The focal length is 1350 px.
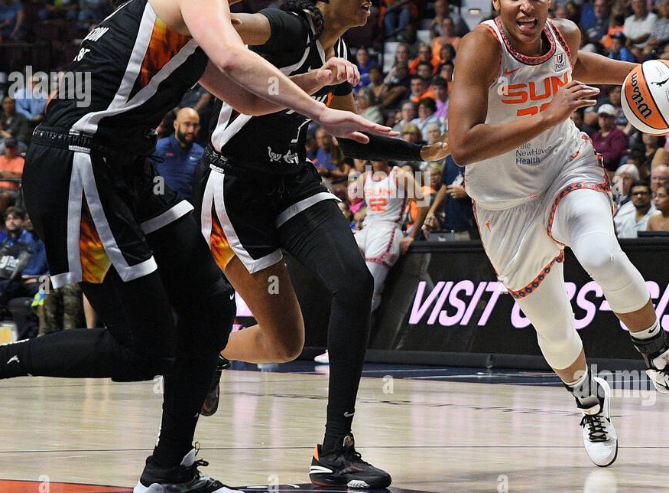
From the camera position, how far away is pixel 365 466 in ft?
15.8

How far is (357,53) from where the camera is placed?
18.3m

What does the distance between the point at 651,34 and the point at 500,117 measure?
9.88 m

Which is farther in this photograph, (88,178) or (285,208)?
(285,208)

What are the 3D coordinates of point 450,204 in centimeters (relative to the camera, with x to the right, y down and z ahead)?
(110, -40, 1282)

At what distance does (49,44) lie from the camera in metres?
19.8

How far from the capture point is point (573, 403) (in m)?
8.30

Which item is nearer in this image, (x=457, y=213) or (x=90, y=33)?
(x=90, y=33)

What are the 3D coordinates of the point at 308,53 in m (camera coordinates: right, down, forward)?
(-0.10, -0.74, 5.21)

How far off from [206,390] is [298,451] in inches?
62.2

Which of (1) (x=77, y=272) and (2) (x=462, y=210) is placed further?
(2) (x=462, y=210)

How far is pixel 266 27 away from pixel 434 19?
43.9ft

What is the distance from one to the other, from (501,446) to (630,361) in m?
4.51

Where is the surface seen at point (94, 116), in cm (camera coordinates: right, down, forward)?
(-72, -39, 407)

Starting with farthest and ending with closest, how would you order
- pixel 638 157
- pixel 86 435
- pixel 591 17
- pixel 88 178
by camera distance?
pixel 591 17 → pixel 638 157 → pixel 86 435 → pixel 88 178

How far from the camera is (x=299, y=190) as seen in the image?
5237 mm

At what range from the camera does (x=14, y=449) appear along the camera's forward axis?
19.1 ft

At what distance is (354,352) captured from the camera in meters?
4.96

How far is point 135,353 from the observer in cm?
408

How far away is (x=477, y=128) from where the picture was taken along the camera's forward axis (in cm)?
526

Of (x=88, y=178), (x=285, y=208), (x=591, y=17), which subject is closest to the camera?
(x=88, y=178)

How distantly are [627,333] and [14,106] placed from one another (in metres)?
11.0

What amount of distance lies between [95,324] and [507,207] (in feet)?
24.6
